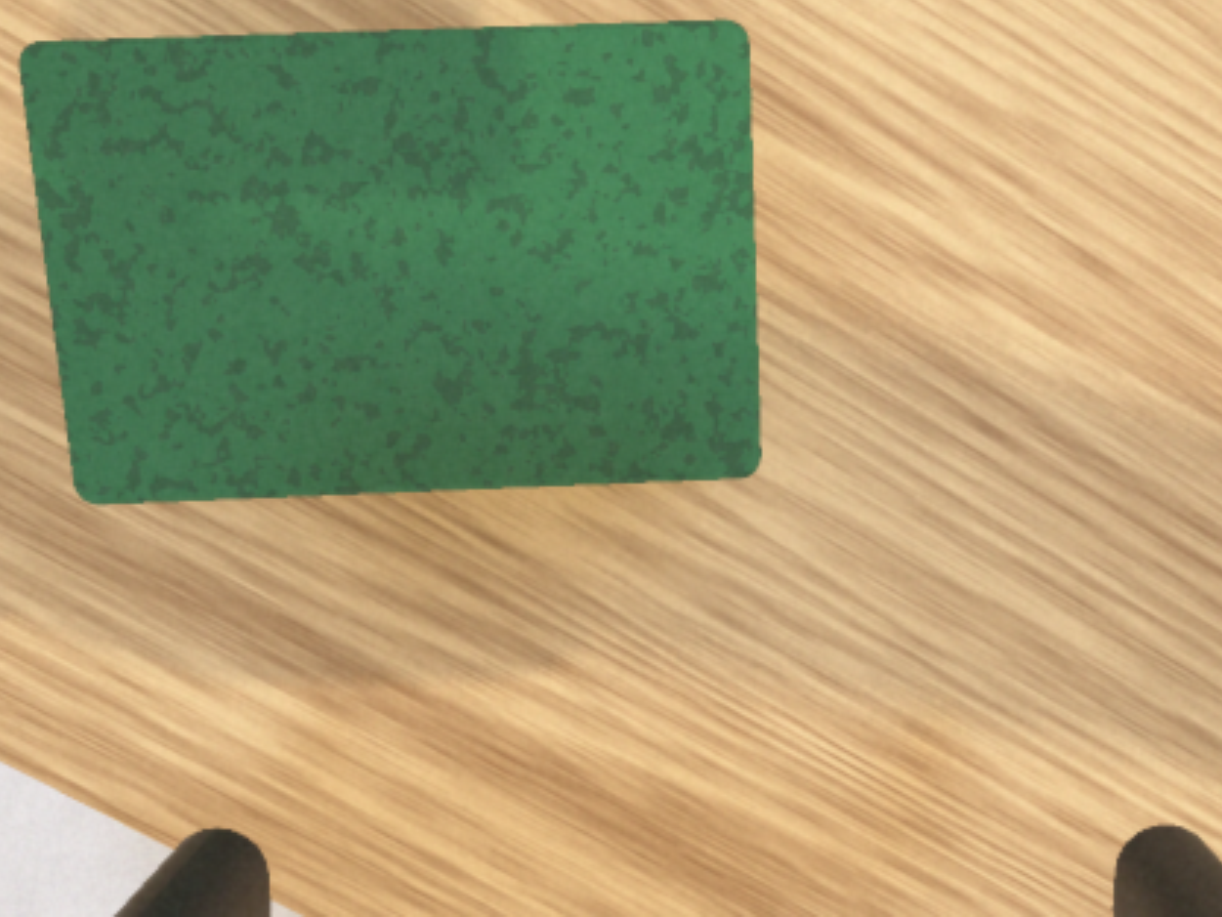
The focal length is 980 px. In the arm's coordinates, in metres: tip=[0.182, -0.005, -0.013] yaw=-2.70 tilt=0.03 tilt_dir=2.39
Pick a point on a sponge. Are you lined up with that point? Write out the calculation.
Sponge: at (400, 259)
Going straight down, the gripper lands at: (690, 650)
Gap right in the image ≈ -0.041 m
Gap up in the image ≈ 0.072 m
Image right, in the arm's axes = (cos(yaw), sin(yaw)) = (cos(-2.70), sin(-2.70)) = (-0.904, -0.427)
Image up, in the arm's axes = (-sin(yaw), cos(yaw)) = (0.427, -0.904)
Move = gap right × image right + gap up × image up = -0.041 × (-0.904, -0.427) + 0.072 × (0.427, -0.904) = (0.068, -0.048) m
Target = tip + move = (0.182, -0.005) + (0.068, -0.048) = (0.250, -0.053) m
Length of the move = √(0.068² + (-0.048)²) = 0.083 m
Lined up (within 0.02 m)? 0.083 ≥ 0.02, so no
